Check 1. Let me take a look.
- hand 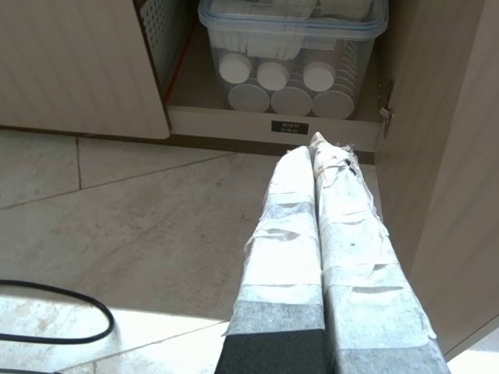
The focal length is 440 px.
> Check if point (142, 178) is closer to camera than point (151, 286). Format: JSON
{"value": false}
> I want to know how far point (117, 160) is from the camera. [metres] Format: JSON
{"value_m": 0.940}
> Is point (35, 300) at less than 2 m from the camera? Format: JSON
{"value": true}
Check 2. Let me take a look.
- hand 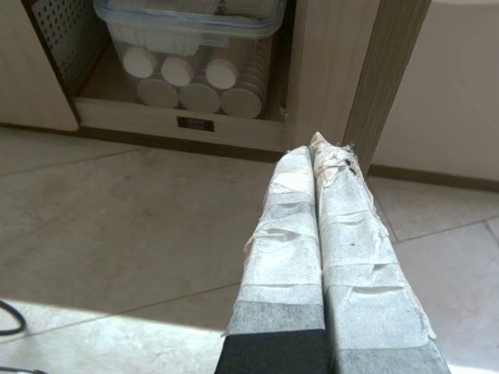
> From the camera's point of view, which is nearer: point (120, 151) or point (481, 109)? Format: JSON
{"value": "point (481, 109)"}
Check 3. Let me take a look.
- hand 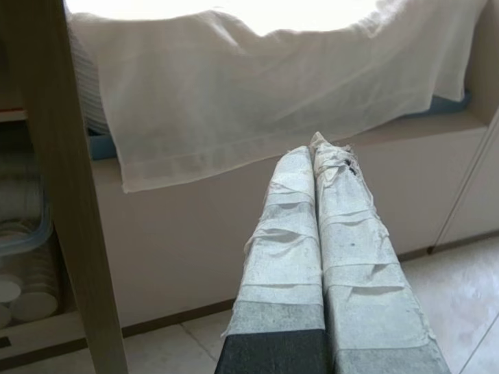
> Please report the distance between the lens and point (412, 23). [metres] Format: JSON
{"value_m": 0.748}
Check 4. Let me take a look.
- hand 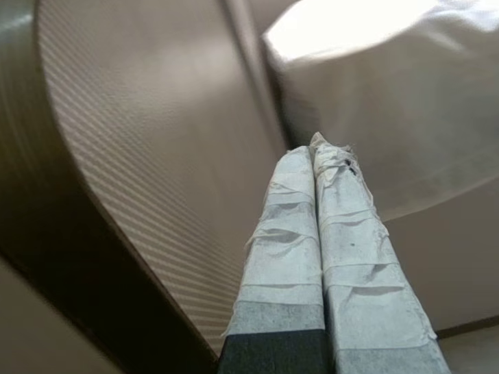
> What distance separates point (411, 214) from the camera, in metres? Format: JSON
{"value_m": 0.650}
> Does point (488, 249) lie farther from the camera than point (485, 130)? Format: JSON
{"value": true}
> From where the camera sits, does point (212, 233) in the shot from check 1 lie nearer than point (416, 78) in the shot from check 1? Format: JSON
{"value": false}
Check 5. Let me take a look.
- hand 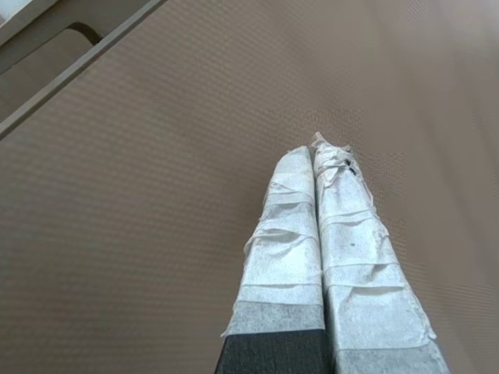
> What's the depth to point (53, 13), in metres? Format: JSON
{"value_m": 0.502}
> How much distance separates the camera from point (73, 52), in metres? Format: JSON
{"value_m": 0.517}
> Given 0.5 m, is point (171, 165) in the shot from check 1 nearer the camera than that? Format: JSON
{"value": false}
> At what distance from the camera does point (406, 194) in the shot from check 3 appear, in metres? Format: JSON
{"value_m": 0.963}
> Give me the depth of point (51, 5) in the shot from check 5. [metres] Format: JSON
{"value_m": 0.492}
